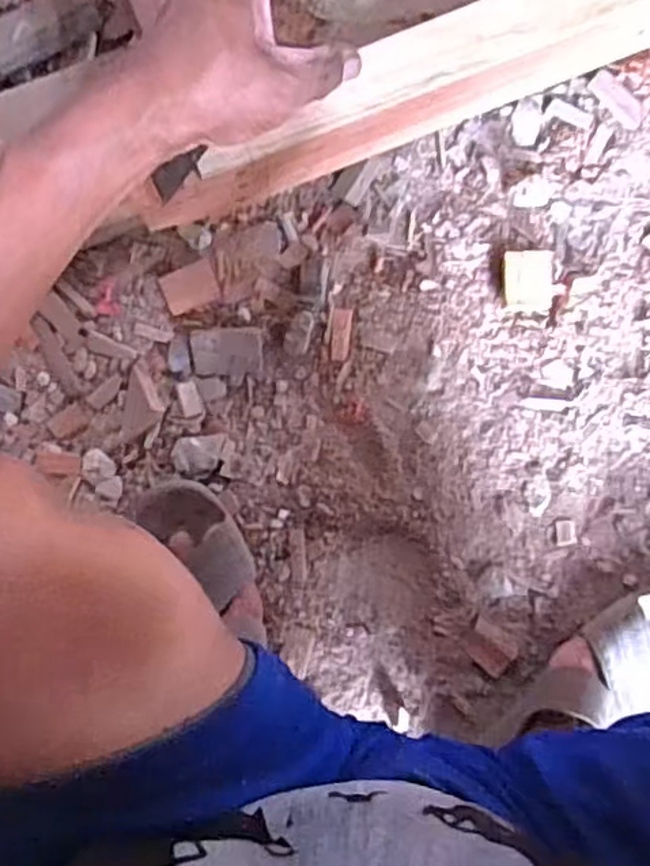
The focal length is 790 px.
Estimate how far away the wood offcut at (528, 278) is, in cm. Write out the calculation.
Opposite edges: (528, 250), (528, 313)
Physical size ≈ 5.6 cm
Apparent size = 313 − 250 = 63 px
Distance from the camera = focal length × physical size ÷ apparent size = 790 × 5.6 ÷ 63 = 70.2 cm
